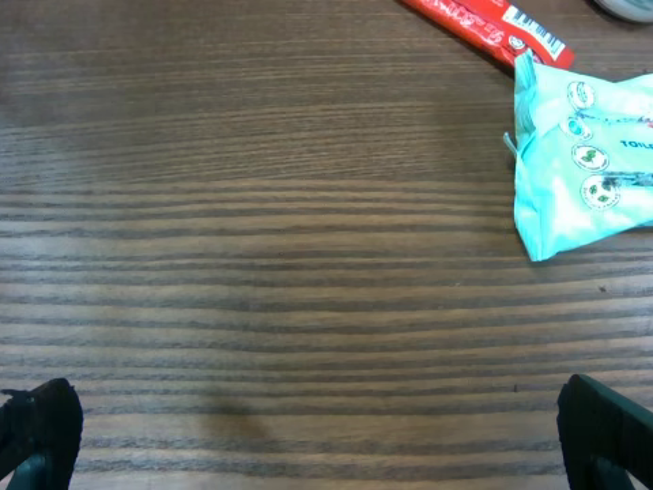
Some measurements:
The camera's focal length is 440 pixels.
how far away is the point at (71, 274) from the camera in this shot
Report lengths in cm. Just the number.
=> 16.8
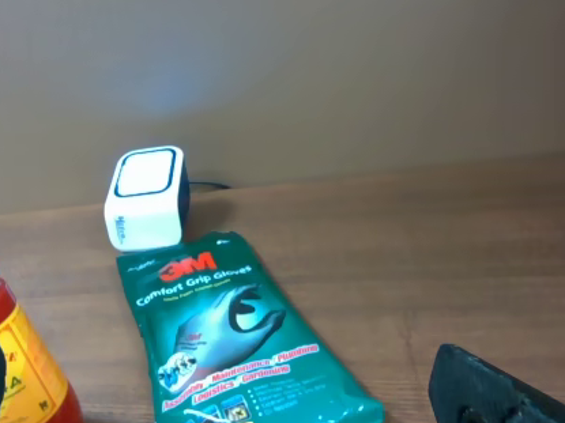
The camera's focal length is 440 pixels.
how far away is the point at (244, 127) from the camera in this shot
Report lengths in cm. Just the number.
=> 59.5
